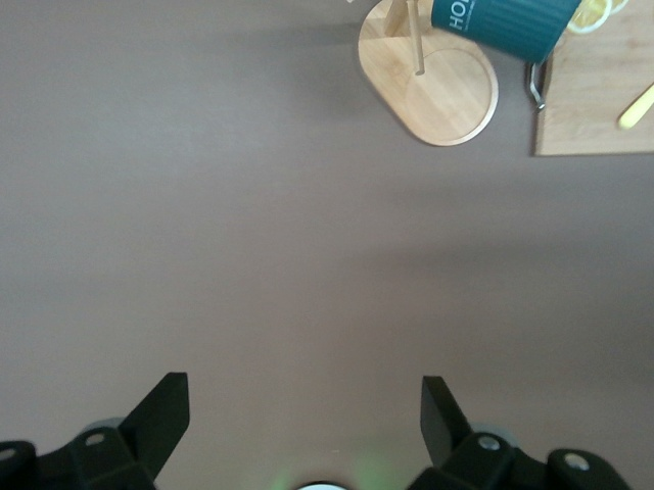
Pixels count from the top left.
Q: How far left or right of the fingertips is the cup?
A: right by 136 millimeters
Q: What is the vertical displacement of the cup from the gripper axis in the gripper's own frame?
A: up by 218 millimeters
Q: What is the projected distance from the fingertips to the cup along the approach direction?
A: 145 millimeters
